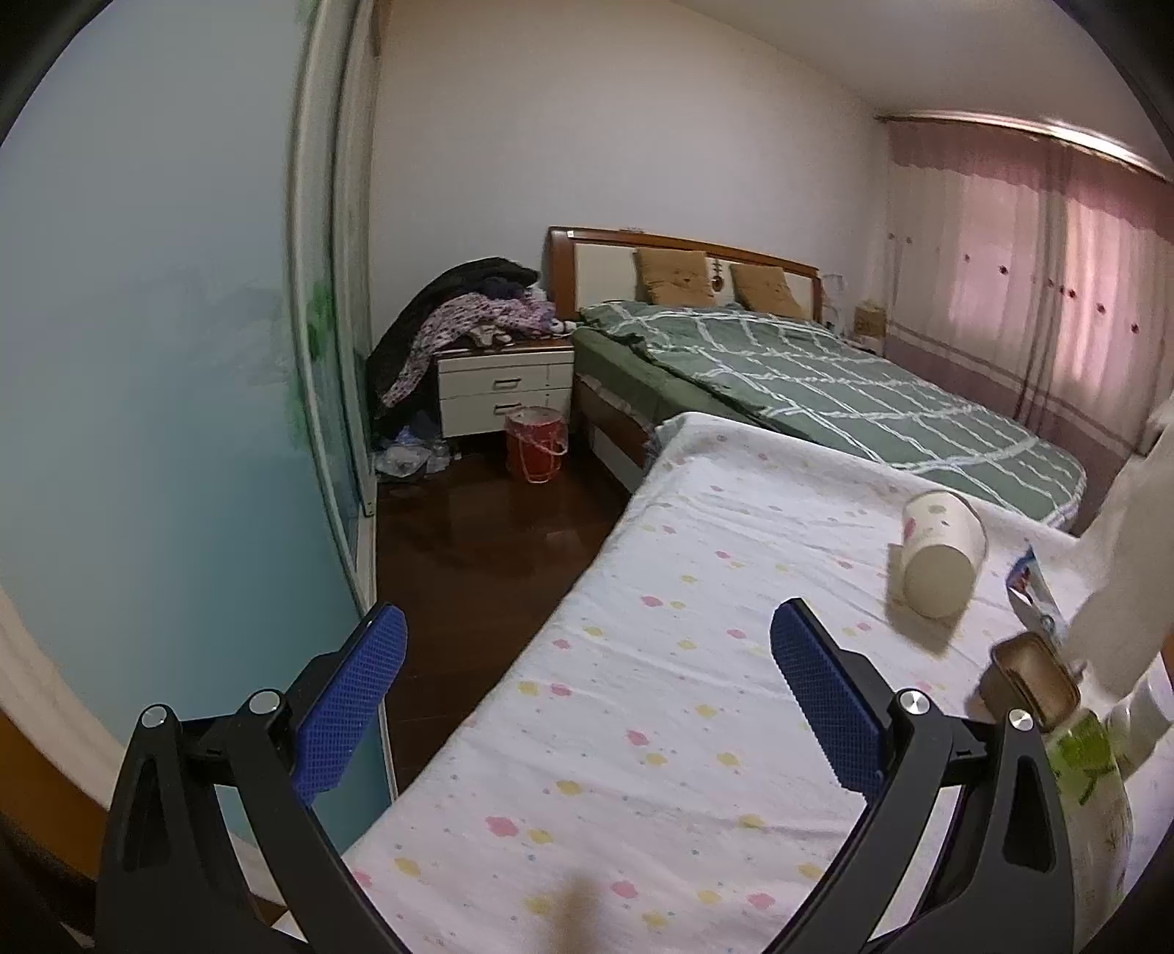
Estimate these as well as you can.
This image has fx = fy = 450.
Q1. The red waste bin at [536, 445] is how far from the camera?
A1. 1.79 m

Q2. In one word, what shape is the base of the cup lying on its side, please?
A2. Round

Q3. Does the red waste bin at [536, 445] fit in 0.6 m of space side to side? Return a boolean.
A3. true

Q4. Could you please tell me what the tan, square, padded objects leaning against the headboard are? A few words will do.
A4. Two tan cushions

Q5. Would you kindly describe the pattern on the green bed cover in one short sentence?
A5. It has white lines that cross to form a grid.

Q6. What's the straight distance from the paper cup at [940, 562] over to the item at [503, 390]?
A6. 1.80 m

